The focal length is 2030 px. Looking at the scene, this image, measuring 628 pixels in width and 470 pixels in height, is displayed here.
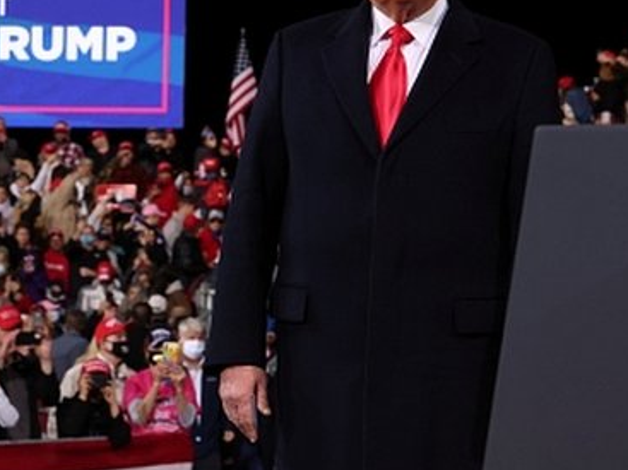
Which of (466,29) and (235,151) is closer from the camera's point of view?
(466,29)

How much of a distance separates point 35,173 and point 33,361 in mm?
7631

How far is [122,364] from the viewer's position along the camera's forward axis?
41.8 ft

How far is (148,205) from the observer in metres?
18.4

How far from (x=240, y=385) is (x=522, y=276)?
1467mm

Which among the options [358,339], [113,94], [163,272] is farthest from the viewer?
[113,94]

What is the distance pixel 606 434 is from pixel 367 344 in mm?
1429

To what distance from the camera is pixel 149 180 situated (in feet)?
63.6

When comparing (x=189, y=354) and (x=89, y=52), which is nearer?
(x=189, y=354)

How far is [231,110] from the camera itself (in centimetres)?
2207

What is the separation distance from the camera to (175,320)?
1395 centimetres

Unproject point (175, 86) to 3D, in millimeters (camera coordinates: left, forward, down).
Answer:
(1368, 20150, -1472)

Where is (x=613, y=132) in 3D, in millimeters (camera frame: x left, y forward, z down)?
(-250, 1688, -86)

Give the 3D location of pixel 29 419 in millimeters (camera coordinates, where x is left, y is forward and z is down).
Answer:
(1647, 11965, 1072)

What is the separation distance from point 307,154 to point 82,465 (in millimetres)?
6908

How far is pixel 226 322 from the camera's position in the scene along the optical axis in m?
3.18

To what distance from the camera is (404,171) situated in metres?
3.10

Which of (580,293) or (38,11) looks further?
(38,11)

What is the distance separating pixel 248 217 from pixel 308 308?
0.22m

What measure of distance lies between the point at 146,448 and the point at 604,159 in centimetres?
876

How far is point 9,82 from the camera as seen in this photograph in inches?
807

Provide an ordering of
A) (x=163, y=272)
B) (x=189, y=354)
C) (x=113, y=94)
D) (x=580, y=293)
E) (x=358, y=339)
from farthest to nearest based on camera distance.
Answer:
(x=113, y=94)
(x=163, y=272)
(x=189, y=354)
(x=358, y=339)
(x=580, y=293)

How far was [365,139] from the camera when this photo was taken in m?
3.12
